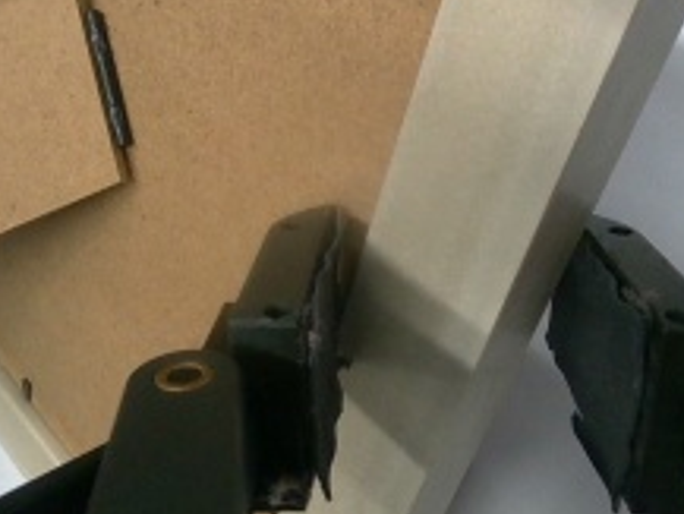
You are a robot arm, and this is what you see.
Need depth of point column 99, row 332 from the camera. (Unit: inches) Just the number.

7.5

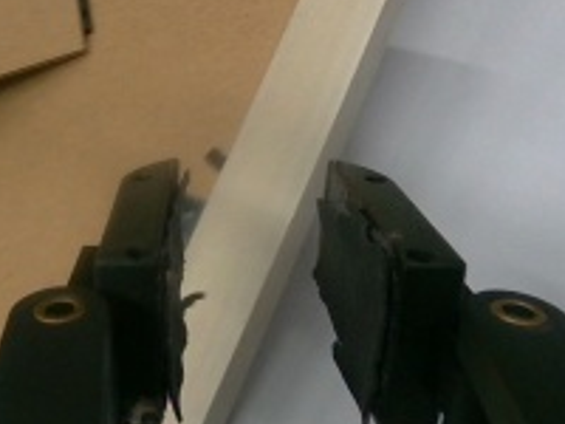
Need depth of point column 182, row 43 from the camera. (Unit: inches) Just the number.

7.0

